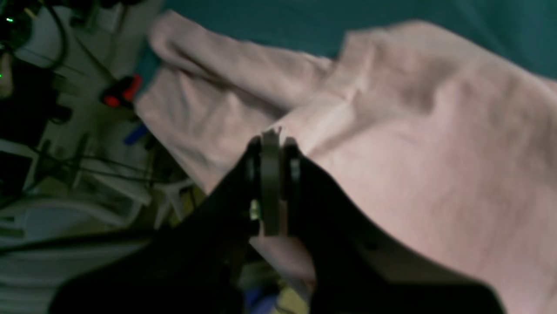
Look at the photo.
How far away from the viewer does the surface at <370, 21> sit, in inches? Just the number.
8.1
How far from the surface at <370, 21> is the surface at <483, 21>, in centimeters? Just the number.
8.1
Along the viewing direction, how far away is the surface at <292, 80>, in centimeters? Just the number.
23.7
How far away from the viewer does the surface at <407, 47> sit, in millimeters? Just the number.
185
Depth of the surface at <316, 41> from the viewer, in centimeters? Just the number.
23.3
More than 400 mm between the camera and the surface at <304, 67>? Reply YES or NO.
NO
